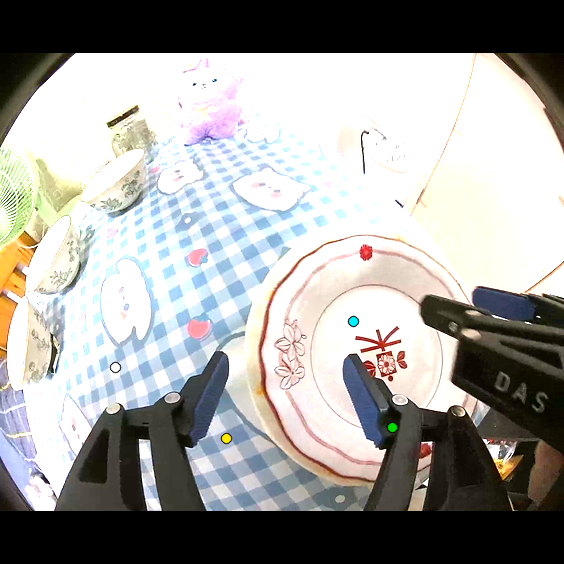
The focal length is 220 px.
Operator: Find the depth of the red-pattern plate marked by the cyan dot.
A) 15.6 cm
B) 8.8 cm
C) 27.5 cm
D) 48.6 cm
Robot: A) 15.6 cm
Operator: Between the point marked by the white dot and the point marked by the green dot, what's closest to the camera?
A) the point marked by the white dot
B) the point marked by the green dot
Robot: B) the point marked by the green dot
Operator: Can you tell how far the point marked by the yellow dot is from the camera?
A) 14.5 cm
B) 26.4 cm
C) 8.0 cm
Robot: A) 14.5 cm
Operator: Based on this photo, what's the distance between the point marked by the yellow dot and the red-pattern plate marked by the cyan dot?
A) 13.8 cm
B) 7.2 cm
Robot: A) 13.8 cm
